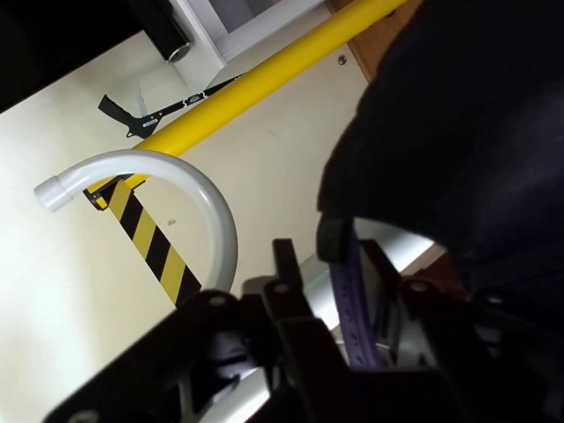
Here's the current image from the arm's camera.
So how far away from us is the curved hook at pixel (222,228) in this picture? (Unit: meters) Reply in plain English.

The depth of the curved hook at pixel (222,228) is 0.25 metres.

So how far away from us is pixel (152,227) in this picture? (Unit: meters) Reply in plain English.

The depth of pixel (152,227) is 0.75 metres.

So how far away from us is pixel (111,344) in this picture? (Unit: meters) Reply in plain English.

The depth of pixel (111,344) is 1.49 metres.

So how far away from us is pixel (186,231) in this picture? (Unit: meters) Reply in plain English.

The depth of pixel (186,231) is 1.57 metres.

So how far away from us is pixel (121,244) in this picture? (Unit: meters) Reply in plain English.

The depth of pixel (121,244) is 1.48 metres.

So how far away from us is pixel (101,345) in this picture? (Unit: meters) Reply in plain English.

The depth of pixel (101,345) is 1.48 metres.

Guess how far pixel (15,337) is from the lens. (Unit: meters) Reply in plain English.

Measured from the camera, pixel (15,337) is 1.37 metres away.

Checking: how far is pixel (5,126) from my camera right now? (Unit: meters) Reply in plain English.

Relative to the camera, pixel (5,126) sits at a depth of 1.30 metres.

